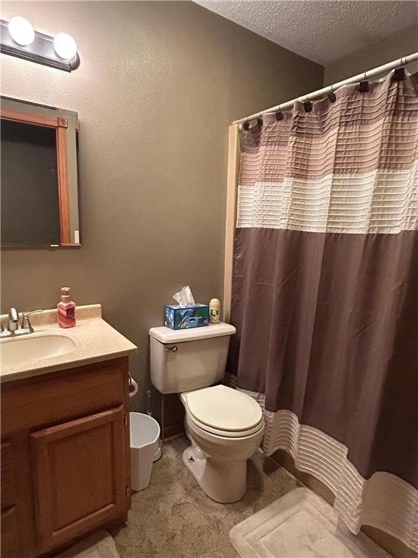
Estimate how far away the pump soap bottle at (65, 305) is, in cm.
140.0
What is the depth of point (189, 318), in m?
1.745
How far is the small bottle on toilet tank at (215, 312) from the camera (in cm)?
188.7
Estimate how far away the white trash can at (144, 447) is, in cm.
153.4
